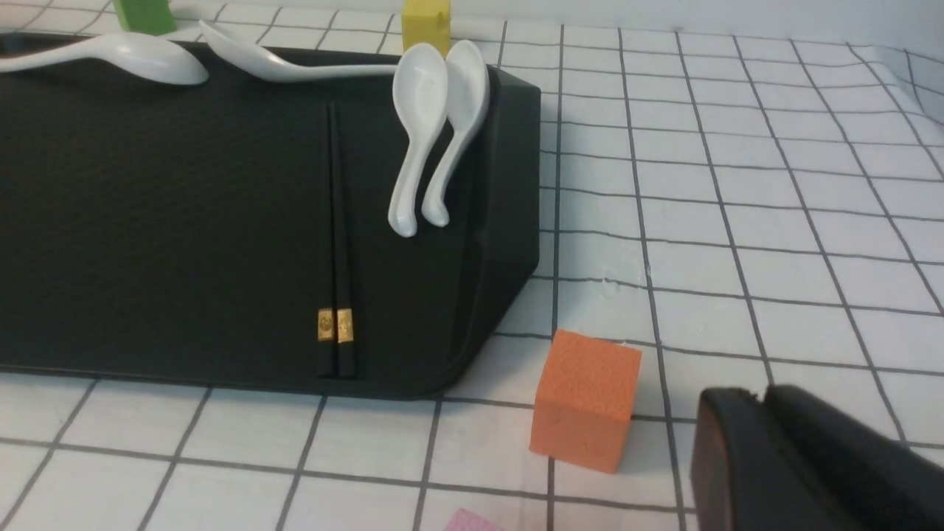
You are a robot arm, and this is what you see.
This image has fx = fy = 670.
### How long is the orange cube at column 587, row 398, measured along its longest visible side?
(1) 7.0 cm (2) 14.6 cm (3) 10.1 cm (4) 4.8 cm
4

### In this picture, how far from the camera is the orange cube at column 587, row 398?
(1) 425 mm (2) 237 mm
2

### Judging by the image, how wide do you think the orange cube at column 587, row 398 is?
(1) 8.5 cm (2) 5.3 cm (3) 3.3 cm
3

